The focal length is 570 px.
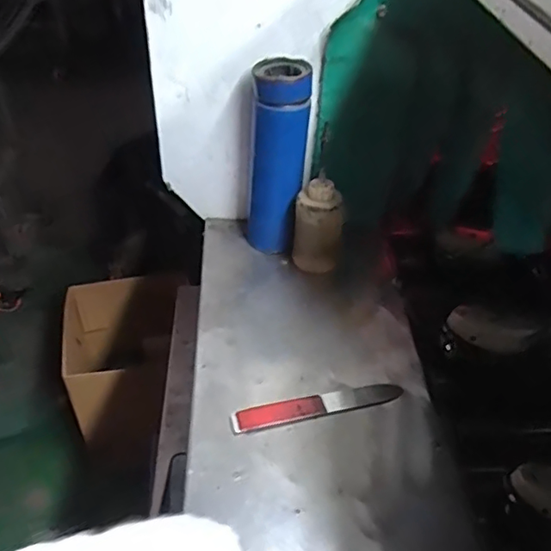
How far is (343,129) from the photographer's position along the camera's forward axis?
69.0 cm

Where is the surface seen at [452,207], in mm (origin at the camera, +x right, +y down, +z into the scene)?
(222, -85, 712)

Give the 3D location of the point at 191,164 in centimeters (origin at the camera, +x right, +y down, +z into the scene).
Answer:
(-10.7, -14.2, 72.1)

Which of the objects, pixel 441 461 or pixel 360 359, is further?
pixel 360 359

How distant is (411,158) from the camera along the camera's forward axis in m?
0.705

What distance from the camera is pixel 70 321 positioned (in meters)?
1.152

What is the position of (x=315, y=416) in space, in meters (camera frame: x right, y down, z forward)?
(0.037, 0.132, 0.531)

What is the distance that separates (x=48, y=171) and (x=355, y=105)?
1194mm

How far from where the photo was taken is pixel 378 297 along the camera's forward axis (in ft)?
2.158

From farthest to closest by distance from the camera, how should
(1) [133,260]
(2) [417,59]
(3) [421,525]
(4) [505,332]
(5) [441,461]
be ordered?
(1) [133,260]
(2) [417,59]
(4) [505,332]
(5) [441,461]
(3) [421,525]

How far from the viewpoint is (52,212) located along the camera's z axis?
5.452 ft

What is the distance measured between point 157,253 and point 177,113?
0.870 m

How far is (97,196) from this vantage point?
1502 millimetres

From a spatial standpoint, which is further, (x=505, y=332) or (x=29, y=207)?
(x=29, y=207)

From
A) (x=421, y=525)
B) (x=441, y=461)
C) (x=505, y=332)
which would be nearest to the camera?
(x=421, y=525)

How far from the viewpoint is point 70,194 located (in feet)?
5.492

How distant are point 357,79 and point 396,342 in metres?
0.301

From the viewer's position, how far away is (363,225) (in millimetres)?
756

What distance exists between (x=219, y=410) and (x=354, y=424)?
125 millimetres

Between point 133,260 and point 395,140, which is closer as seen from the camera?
point 395,140

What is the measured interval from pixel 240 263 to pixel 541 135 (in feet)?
1.237

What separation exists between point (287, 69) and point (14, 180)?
3.834 ft

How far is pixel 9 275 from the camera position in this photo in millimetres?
1631
